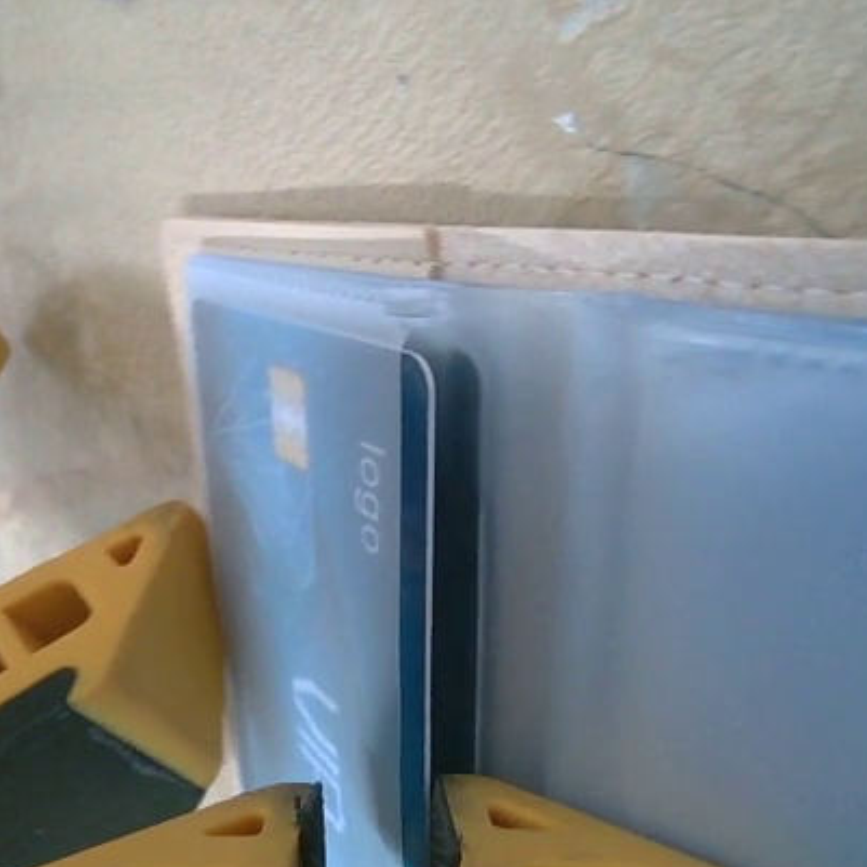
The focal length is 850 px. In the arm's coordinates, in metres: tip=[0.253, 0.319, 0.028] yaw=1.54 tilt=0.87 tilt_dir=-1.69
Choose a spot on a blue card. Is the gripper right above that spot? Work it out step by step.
Blue card: at (325, 623)
Where the gripper would land: (421, 791)
Error right in the image ≈ -0.019 m
Error up in the image ≈ 0.012 m
Image right, in the arm's axes = (cos(yaw), sin(yaw)) = (cos(1.54), sin(1.54)) = (0.031, 1.000)
Image up, in the arm's axes = (-sin(yaw), cos(yaw)) = (-1.000, 0.031)
Move = error right * image right + error up * image up = -0.019 * (0.031, 1.000) + 0.012 * (-1.000, 0.031) = (-0.013, -0.019) m
New position = tip + move = (0.253, 0.319) + (-0.013, -0.019) = (0.240, 0.300) m
Distance to move = sqrt((-0.013)^2 + (-0.019)^2) = 0.023 m
Lined up (within 0.02 m)? 0.023 >= 0.02, so no
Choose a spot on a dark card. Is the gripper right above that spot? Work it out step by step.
Dark card: at (457, 558)
Where the gripper would land: (421, 791)
Error right in the image ≈ 0.000 m
Error up in the image ≈ 0.029 m
Image right, in the arm's axes = (cos(yaw), sin(yaw)) = (cos(1.54), sin(1.54)) = (0.031, 1.000)
Image up, in the arm's axes = (-sin(yaw), cos(yaw)) = (-1.000, 0.031)
Move = error right * image right + error up * image up = 0.000 * (0.031, 1.000) + 0.029 * (-1.000, 0.031) = (-0.029, 0.001) m
New position = tip + move = (0.253, 0.319) + (-0.029, 0.001) = (0.224, 0.320) m
Distance to move = sqrt((-0.029)^2 + 0.001^2) = 0.029 m
Lined up (within 0.02 m)? 0.029 >= 0.02, so no
